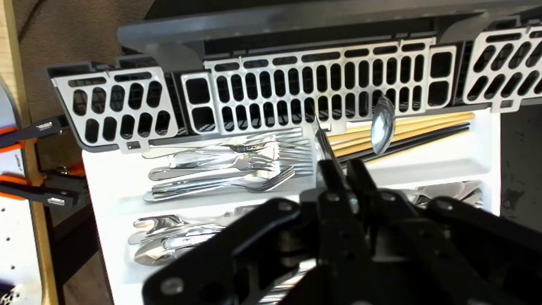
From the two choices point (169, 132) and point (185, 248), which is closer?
point (169, 132)

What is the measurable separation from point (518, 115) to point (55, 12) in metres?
1.31

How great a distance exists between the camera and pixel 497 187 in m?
0.42

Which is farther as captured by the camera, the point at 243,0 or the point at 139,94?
the point at 243,0

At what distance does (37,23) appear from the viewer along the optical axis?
1.15 meters

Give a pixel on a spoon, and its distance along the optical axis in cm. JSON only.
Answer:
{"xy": [383, 125], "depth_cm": 27.9}

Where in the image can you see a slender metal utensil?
(325,142)

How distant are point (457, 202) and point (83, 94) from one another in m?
0.31

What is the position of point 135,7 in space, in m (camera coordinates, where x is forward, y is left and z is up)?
(1.155, 0.447, 0.480)

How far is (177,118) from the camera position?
323 mm

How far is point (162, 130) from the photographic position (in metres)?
0.32

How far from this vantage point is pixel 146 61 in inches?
11.89

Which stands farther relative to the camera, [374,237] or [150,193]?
[150,193]

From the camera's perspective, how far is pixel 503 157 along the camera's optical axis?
0.47 meters

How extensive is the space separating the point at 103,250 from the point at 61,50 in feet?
3.27

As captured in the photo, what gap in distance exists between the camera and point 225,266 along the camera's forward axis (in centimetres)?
9.2

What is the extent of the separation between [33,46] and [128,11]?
33.2 cm

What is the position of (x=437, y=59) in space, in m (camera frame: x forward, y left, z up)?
(0.307, -0.151, 0.084)

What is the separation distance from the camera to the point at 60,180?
50.2 cm
